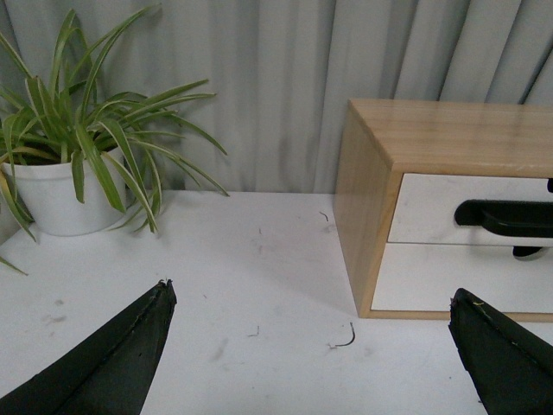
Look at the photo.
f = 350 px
Input: How far must the end effector move forward until its tips are level with the handle @ (507, 218)? (Unit: inches)
Output: 8.1 in
Input: The handle @ (507, 218) sideways from the fingers: how far? (Unit: inches)
Output: right by 8.5 in
Input: Which way must you shift to be aligned with the drawer @ (429, 199): left or right?
Output: right
Input: Give the along-axis distance from the fingertip plane to the drawer @ (429, 199). (Unit: inches)
Output: 8.6 in
